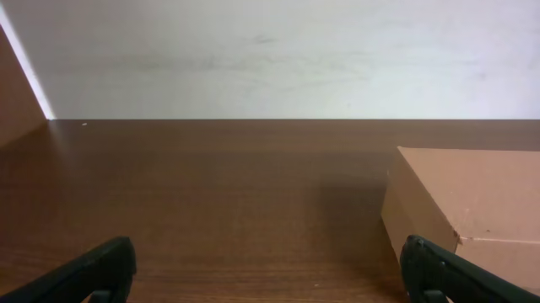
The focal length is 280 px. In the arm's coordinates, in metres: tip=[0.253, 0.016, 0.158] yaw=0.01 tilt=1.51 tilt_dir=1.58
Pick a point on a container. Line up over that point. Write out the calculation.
Container: at (472, 202)
Where the gripper would land: below the image
Gap right in the image ≈ 0.157 m
Gap up in the image ≈ 0.099 m
Image right, in the arm's axes = (cos(yaw), sin(yaw)) = (cos(0.01), sin(0.01)) = (1.000, 0.010)
Image up, in the arm's axes = (-sin(yaw), cos(yaw)) = (-0.010, 1.000)
Move = gap right * image right + gap up * image up = 0.157 * (1.000, 0.010) + 0.099 * (-0.010, 1.000) = (0.156, 0.101) m
New position = tip + move = (0.253, 0.016) + (0.156, 0.101) = (0.409, 0.117) m
Length of the move = sqrt(0.156^2 + 0.101^2) = 0.186 m
Lined up before moving (within 0.02 m)? 0.186 >= 0.02, so no
